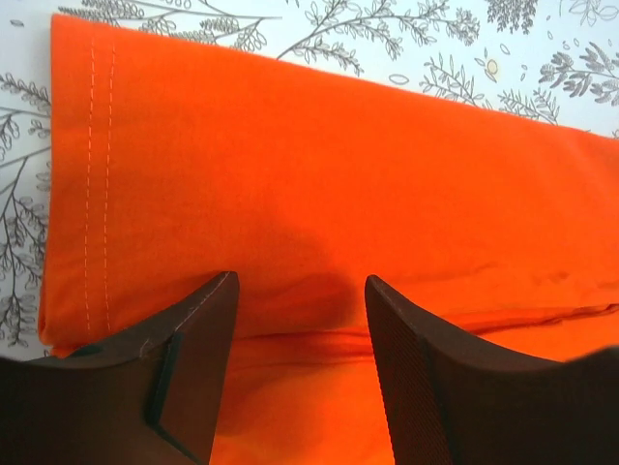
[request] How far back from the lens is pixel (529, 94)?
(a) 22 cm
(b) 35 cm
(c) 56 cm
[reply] (a) 22 cm
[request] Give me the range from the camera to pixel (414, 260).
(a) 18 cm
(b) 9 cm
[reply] (a) 18 cm
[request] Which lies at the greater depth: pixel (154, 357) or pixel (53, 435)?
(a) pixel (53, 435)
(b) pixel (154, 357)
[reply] (b) pixel (154, 357)
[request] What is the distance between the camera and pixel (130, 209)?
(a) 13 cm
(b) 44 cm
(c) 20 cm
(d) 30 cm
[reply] (a) 13 cm
